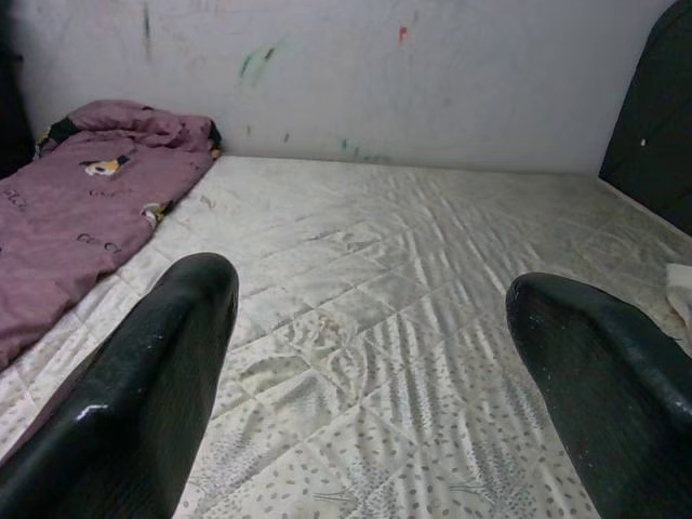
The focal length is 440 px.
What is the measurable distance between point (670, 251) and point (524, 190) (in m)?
0.39

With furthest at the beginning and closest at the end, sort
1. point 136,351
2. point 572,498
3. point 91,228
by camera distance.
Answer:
point 91,228, point 572,498, point 136,351

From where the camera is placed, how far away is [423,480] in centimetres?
46.8

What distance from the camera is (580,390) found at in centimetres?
7.6

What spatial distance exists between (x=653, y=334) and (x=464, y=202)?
3.686 ft

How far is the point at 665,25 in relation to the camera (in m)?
1.14

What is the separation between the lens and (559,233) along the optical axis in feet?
3.38

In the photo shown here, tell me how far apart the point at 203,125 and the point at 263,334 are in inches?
31.99

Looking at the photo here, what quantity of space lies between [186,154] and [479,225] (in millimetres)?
815

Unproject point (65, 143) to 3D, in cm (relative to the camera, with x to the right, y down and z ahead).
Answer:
(-79.4, -32.5, 122.4)

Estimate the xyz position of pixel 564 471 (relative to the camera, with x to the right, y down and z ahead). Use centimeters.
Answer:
(24.0, 23.6, 48.5)

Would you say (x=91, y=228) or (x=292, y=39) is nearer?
(x=91, y=228)

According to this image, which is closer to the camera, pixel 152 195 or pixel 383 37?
pixel 152 195

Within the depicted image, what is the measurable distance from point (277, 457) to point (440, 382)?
23.7cm

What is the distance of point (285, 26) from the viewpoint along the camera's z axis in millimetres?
1213

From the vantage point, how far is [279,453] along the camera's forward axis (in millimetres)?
488

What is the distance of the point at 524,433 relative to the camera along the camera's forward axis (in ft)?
1.73

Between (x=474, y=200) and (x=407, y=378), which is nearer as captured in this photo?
(x=407, y=378)

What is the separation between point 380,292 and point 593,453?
0.69 metres

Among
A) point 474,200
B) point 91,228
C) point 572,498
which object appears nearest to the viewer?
point 572,498

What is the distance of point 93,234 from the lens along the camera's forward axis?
32.82 inches

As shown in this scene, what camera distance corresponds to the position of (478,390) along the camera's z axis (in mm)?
583

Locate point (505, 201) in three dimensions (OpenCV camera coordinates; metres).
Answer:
(0.419, -0.154, 1.175)
